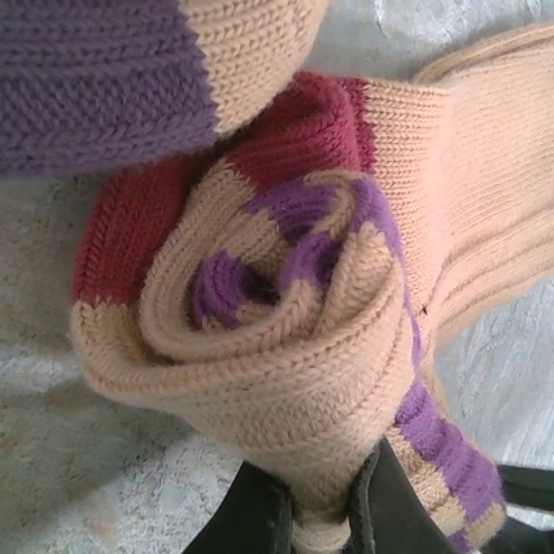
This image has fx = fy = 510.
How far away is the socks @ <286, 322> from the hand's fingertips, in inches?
1.6
